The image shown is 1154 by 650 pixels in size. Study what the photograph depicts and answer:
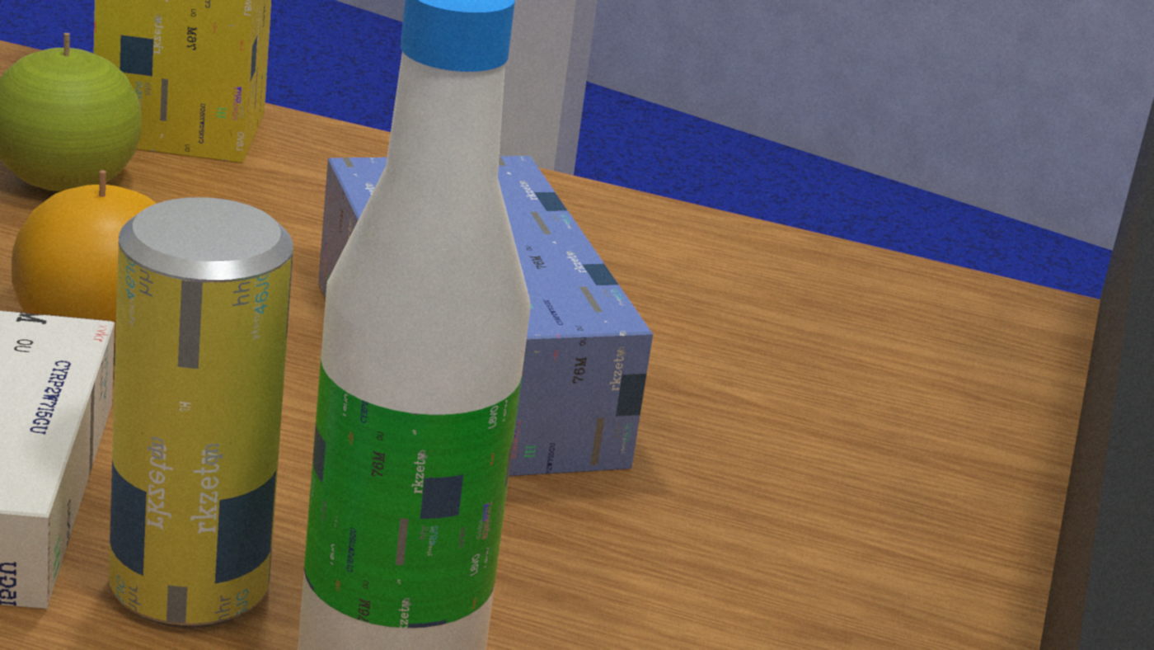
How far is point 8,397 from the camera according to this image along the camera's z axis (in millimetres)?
742

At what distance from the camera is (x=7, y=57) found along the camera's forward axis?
1.108 meters

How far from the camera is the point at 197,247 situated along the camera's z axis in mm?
645

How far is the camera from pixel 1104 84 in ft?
10.806

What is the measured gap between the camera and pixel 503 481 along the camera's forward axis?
64.6cm

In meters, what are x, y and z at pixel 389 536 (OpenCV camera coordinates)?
(-0.055, 0.062, 0.632)

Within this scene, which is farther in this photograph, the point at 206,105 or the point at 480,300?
the point at 206,105

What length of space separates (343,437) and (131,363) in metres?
0.079

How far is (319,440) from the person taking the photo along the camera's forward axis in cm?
63.8

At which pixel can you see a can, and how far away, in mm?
[197, 408], 657 mm

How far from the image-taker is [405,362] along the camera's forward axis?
605 mm

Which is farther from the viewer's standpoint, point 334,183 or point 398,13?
point 398,13

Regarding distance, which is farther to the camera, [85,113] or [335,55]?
[335,55]

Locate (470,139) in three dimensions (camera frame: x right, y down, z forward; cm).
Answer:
(-2.9, -5.1, 59.1)

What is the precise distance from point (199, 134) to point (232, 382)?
0.388 metres

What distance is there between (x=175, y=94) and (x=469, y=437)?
0.445 m

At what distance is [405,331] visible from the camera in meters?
0.601

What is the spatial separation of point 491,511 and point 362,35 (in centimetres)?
323.7
